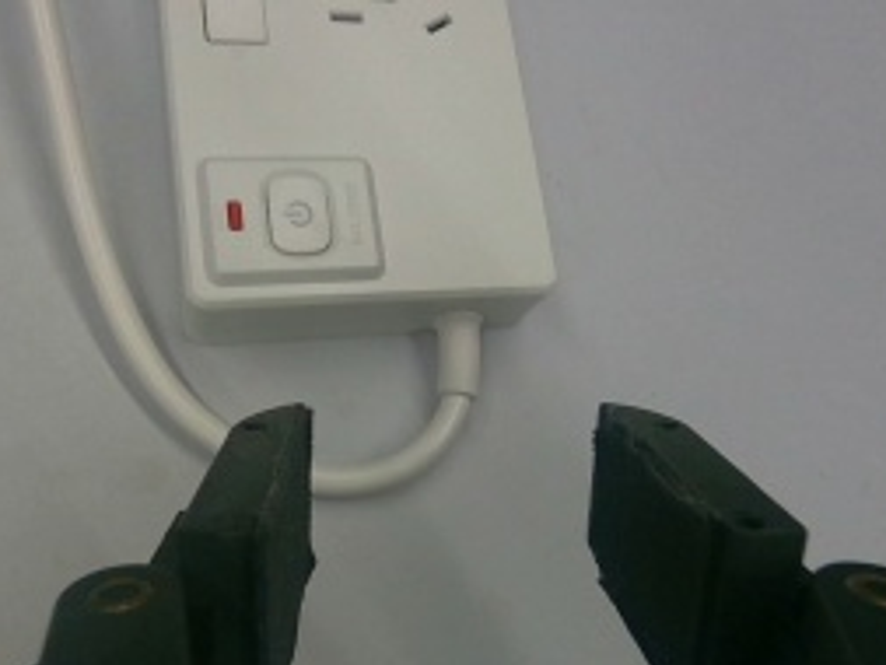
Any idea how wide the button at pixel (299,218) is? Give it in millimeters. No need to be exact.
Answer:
13
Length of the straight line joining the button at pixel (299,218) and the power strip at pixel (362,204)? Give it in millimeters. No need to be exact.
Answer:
15
